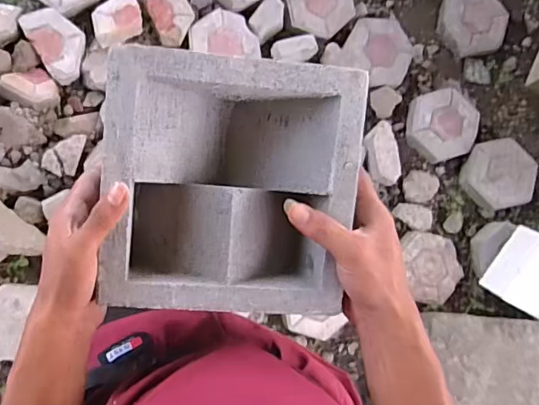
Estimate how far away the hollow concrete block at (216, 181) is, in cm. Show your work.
Edge pixels: (101, 177), (359, 177)
Real size ≈ 21.1 cm
Size in pixels = 359 − 101 = 258 px
Focal length ≈ 510 px
Distance from the camera = focal length × real size / size in pixels = 510 × 21.1 / 258 = 41.7 cm
